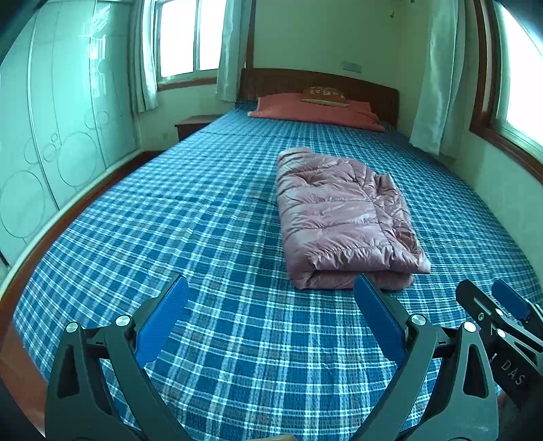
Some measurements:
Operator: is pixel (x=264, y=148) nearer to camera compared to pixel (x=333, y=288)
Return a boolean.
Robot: False
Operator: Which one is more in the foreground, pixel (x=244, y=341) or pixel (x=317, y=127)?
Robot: pixel (x=244, y=341)
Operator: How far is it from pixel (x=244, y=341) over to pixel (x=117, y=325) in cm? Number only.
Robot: 21.1
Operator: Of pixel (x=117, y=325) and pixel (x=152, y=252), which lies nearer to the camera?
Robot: pixel (x=117, y=325)
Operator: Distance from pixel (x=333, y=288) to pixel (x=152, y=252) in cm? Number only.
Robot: 32.3
